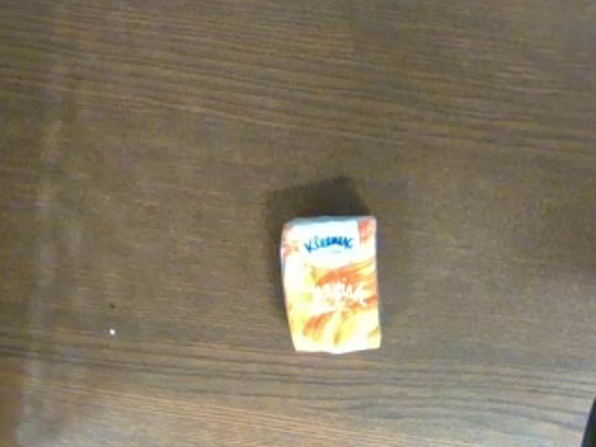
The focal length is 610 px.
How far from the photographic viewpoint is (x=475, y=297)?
14.63 inches

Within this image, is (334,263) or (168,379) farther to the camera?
(168,379)

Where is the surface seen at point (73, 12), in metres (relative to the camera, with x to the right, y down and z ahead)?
(-0.138, -0.130, 0.367)

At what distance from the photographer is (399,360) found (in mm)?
375

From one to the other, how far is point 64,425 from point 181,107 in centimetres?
21.5

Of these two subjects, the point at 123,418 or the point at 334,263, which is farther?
the point at 123,418

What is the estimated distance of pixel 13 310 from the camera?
379 mm

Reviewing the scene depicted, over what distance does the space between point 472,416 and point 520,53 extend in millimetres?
224

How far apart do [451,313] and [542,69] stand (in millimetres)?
157

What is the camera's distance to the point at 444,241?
14.58 inches

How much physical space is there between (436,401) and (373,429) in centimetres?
4.3

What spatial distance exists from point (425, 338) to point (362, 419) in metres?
0.065

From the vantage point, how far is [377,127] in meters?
0.367

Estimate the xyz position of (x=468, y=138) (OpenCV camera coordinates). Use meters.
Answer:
(0.103, -0.051, 0.366)

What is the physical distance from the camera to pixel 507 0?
0.361 metres

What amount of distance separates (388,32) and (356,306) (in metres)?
0.164

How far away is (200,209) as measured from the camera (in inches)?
14.66

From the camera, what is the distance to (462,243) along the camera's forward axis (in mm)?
370

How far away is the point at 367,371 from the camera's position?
37.6 cm

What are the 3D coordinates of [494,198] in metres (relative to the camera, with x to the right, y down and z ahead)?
(0.119, -0.015, 0.368)
